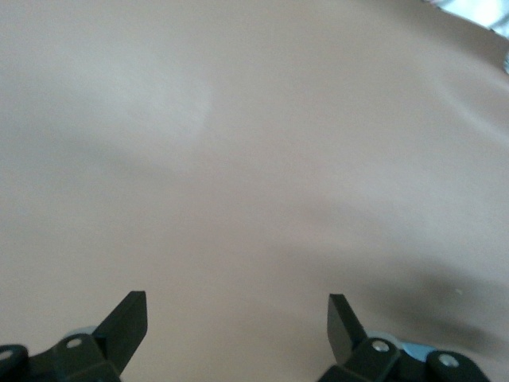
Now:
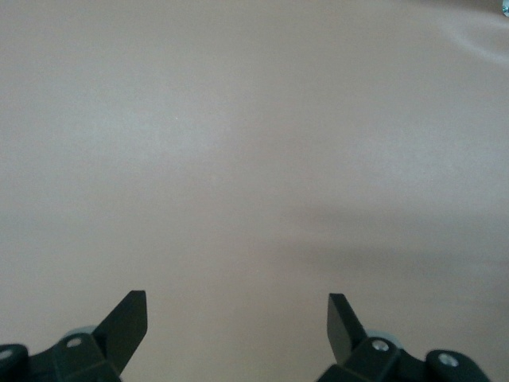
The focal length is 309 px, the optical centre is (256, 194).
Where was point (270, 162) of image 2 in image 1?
[163, 171]
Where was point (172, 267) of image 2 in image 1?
[21, 259]
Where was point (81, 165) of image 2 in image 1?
out of view
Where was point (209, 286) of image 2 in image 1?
[58, 294]
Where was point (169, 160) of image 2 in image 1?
[45, 134]
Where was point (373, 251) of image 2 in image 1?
[260, 313]
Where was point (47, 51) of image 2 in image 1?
out of view
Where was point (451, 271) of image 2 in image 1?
hidden
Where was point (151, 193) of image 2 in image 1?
[16, 167]
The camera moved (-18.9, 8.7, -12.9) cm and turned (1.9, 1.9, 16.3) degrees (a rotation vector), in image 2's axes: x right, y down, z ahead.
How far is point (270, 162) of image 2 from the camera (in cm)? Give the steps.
Same point in image 1: (163, 171)
Lens distortion: small
Corrected for the turn = (163, 171) rotated by (-1.9, -1.9, -16.3) degrees = (151, 210)
Shift in x = 151 - 270 = -119 px
Pixels from centre = 151 - 256 = -105 px
Depth = (focal length * move right - pixels from centre * move ahead) / shift = (309 * (-18.9) - (-105) * (-12.9)) / (-119) = (-5840.1 - 1354.5) / (-119) = -7194.6 / (-119) = 60.5 cm
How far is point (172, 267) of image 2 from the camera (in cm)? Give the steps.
Same point in image 1: (21, 259)
Lens distortion: small
Corrected for the turn = (21, 259) rotated by (-1.9, -1.9, -16.3) degrees = (32, 339)
Shift in x = 32 - 172 = -140 px
Pixels from centre = 32 - 256 = -224 px
Depth = (focal length * move right - pixels from centre * move ahead) / shift = (309 * (-18.9) - (-224) * (-12.9)) / (-140) = (-5840.1 - 2889.6) / (-140) = -8729.7 / (-140) = 62.4 cm
